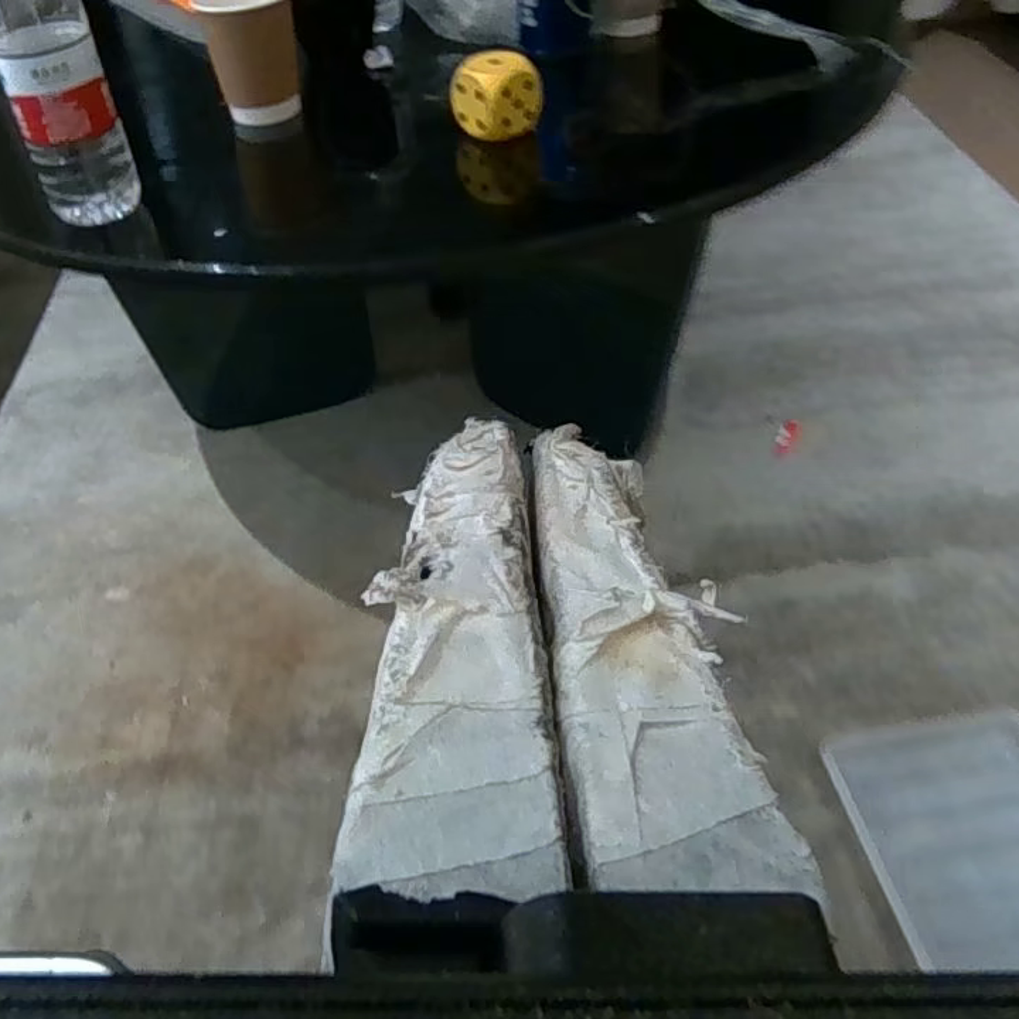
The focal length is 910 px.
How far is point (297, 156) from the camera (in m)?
0.715
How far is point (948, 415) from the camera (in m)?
1.052
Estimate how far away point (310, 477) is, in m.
1.073
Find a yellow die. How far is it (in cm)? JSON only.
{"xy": [493, 79], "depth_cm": 65.7}
